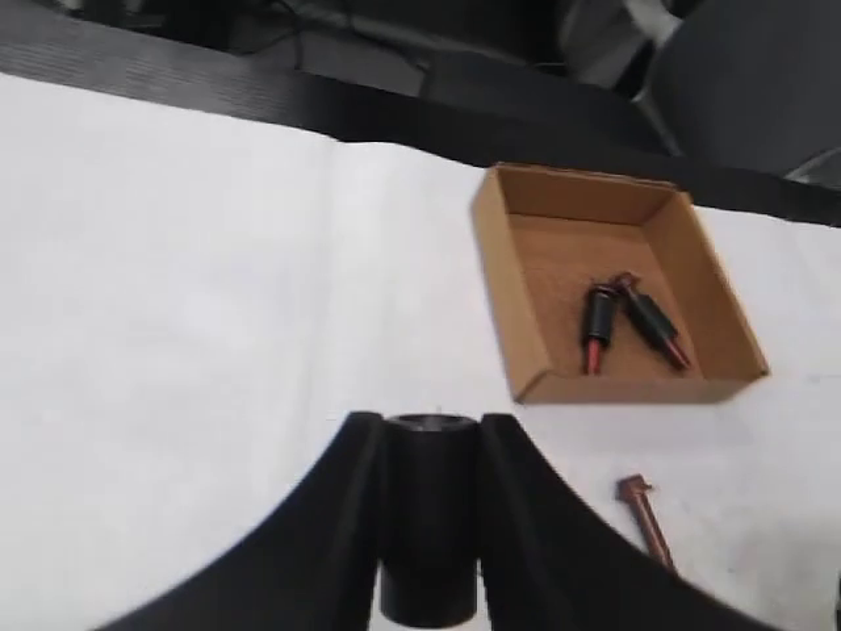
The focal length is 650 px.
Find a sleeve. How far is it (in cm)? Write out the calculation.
Location: (423, 552)
Endpoints: (384, 519), (476, 522)
Size in pixels = sqrt((476 - 384)^2 + (522 - 519)^2) = 92 px
Physical size: about 1.5 cm
Distance from the camera = focal length * physical size / size in pixels = 650 * 1.5 / 92 = 10.6 cm
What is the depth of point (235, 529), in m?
0.280
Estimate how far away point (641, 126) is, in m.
1.172
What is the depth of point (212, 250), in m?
0.362
